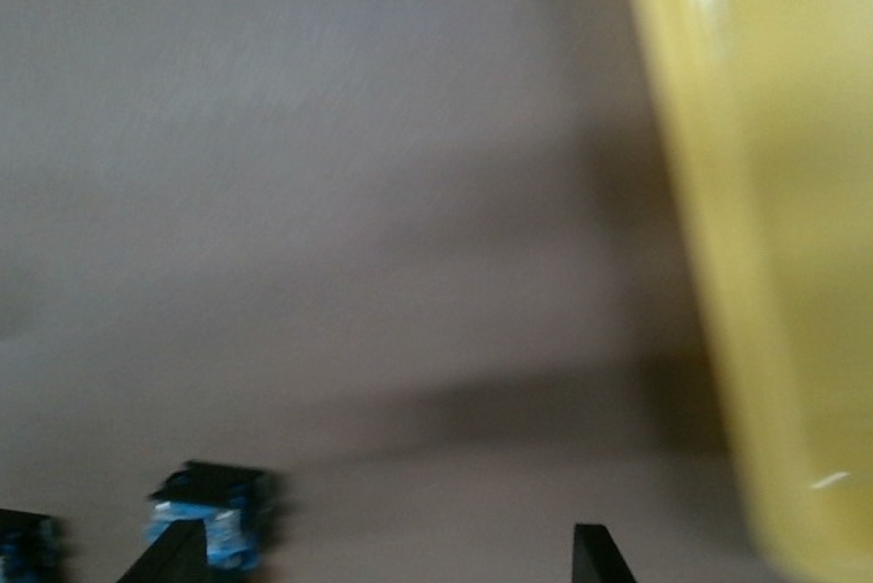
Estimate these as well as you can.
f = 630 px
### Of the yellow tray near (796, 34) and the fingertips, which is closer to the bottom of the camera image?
the fingertips

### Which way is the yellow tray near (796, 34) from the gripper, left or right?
right

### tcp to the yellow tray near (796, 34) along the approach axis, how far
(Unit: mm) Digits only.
31

